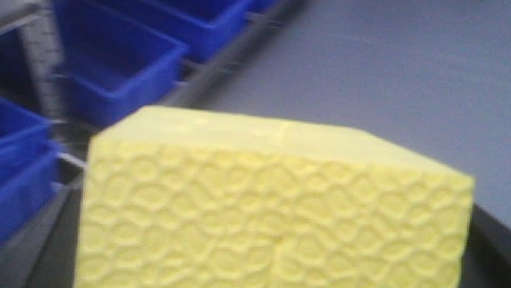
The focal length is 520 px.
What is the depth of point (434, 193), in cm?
8.4
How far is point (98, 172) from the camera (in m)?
0.082
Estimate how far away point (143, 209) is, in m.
0.081
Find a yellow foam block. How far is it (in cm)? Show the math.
Location: (264, 245)
Opposite edges: (79, 224), (461, 260)
Apparent size = √((461 − 79)² + (260 − 224)²) = 384 px
Physical size ≈ 6.2 cm
Depth = focal length × physical size / apparent size = 520 × 6.2 / 384 = 8.4 cm
